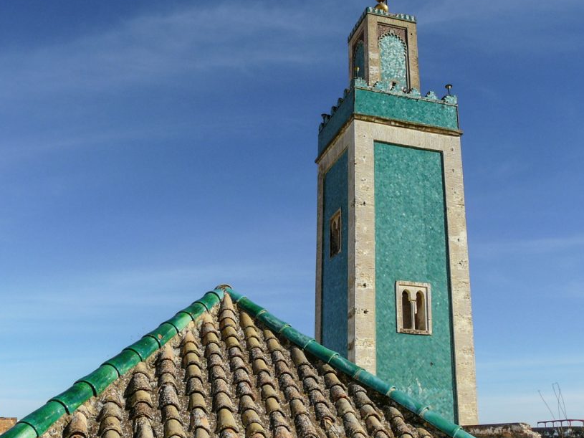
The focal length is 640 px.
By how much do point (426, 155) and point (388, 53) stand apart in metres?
2.52

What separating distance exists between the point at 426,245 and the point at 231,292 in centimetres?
816

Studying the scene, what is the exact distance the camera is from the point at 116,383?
3542 mm

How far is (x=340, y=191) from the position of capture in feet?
43.1

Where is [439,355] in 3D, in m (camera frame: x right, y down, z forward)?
(2.66, 2.45, 11.73)

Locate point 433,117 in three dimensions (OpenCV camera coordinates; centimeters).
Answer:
(293, -208, 1331)

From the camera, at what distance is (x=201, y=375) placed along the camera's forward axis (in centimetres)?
378

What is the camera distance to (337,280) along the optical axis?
12.6 meters

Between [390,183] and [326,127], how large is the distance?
101 inches

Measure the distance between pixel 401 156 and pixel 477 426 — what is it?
541 cm

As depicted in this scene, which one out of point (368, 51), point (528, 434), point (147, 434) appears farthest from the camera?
point (368, 51)

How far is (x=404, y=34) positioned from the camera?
1419 cm

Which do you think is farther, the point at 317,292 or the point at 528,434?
the point at 317,292

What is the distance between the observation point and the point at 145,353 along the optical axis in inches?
150

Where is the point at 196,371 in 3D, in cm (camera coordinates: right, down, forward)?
(-56, 89, 377)

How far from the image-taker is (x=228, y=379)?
12.6 feet

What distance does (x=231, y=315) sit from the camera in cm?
458

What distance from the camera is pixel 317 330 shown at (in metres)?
13.3

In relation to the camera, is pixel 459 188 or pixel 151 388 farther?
pixel 459 188

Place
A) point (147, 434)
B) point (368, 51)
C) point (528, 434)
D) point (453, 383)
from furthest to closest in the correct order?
point (368, 51)
point (453, 383)
point (528, 434)
point (147, 434)

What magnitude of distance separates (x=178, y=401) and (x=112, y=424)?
414 mm

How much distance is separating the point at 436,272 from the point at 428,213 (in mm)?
1160

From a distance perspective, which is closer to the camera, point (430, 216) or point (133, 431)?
point (133, 431)
